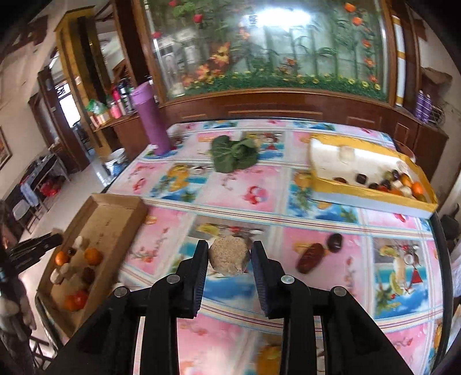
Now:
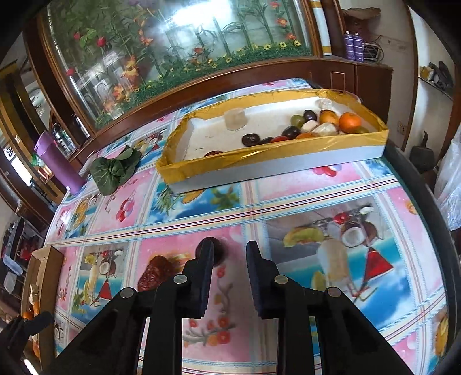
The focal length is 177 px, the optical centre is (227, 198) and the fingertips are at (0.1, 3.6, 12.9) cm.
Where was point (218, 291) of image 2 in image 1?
[346, 273]
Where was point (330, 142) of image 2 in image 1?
[408, 202]
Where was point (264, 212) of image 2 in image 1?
[371, 231]
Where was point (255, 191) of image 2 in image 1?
[365, 217]
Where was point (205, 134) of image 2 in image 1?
[323, 156]
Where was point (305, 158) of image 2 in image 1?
[394, 206]
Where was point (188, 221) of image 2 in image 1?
[326, 223]
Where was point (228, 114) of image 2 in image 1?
[344, 149]
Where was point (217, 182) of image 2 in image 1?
[345, 202]
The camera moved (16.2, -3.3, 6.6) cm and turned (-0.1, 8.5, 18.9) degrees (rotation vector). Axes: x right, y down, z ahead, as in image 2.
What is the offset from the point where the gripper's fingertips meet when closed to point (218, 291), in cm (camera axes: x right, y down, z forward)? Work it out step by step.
Same point in image 1: (346, 273)
Lens distortion: too large to triangulate
Estimated depth ≈ 13.7 cm
Right of the camera ≈ -0.8 cm
Down from the camera ≈ 7.9 cm
Offset = (right, down, depth) - fingertips = (-0.8, 7.9, 13.7) - (0.1, 3.6, 12.9) = (-0.9, 4.3, 0.8) cm
If I closed now, would that point be between the fingertips? no
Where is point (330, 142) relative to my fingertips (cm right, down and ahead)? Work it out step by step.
Same point in image 1: (408, 202)
Lens distortion: too large to triangulate
Estimated depth ≈ 15.4 cm
Right of the camera ≈ 10.6 cm
Down from the camera ≈ -5.9 cm
Offset = (right, down, depth) - fingertips = (10.6, -5.9, 15.4) - (0.1, 3.6, 12.9) = (10.5, -9.5, 2.5) cm
If I closed now, would that point be between the fingertips? no
